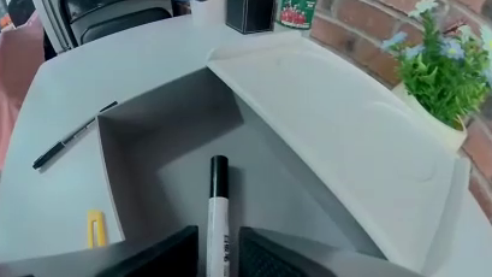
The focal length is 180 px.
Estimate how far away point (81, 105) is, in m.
0.247
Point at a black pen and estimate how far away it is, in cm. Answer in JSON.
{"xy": [73, 135], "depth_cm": 20.2}
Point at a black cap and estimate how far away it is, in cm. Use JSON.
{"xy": [218, 166], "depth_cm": 15.5}
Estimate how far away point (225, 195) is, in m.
0.142
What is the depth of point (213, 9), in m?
0.432
